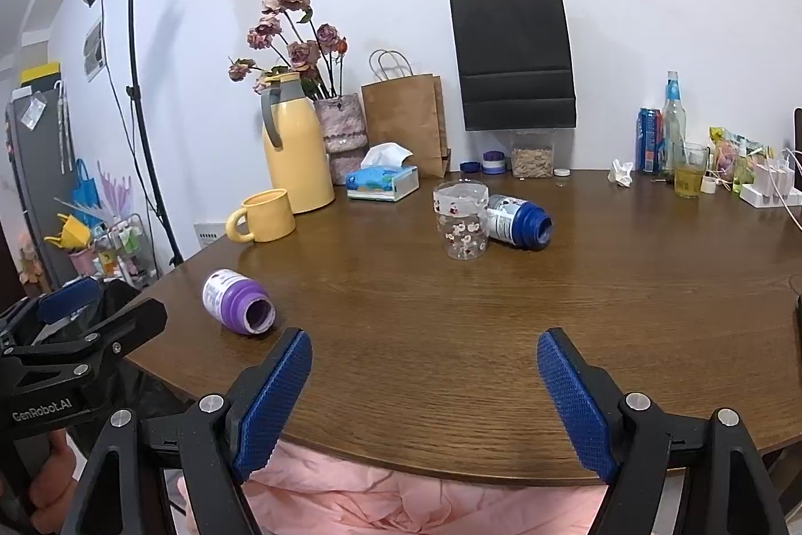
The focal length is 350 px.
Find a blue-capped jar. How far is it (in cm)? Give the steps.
Pixel: (520, 223)
Edges: (512, 245), (524, 200)
Span in pixels = sqrt((524 - 512)^2 + (245 - 200)^2) = 47 px
Actual span: about 6.1 cm
Distance from the camera = focal length * actual span / span in pixels = 350 * 6.1 / 47 = 45.4 cm
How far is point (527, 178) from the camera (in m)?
0.779
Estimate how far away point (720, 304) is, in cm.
28.3
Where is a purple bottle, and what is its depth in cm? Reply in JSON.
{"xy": [234, 298], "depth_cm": 32.6}
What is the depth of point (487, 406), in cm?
24.3
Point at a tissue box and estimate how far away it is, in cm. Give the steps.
Pixel: (377, 182)
Edges: (346, 184), (418, 183)
Span in pixels = sqrt((418 - 346)^2 + (184 - 183)^2) = 72 px
Actual span: about 16.0 cm
Distance from the camera = focal length * actual span / span in pixels = 350 * 16.0 / 72 = 77.8 cm
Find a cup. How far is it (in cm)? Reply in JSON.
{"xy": [266, 210], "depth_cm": 58.8}
